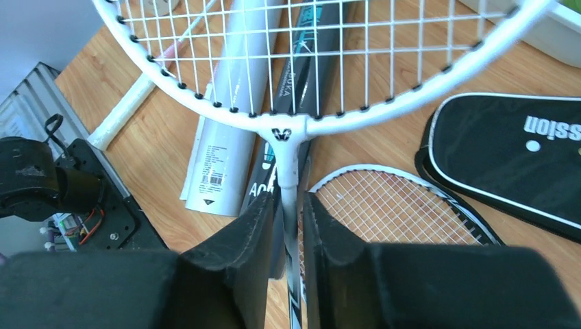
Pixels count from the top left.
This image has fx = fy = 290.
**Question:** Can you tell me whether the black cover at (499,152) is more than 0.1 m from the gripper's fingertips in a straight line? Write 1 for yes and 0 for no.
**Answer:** 1

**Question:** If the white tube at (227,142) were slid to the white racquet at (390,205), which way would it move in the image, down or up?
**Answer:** down

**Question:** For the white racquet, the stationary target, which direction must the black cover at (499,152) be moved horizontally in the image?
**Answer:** left

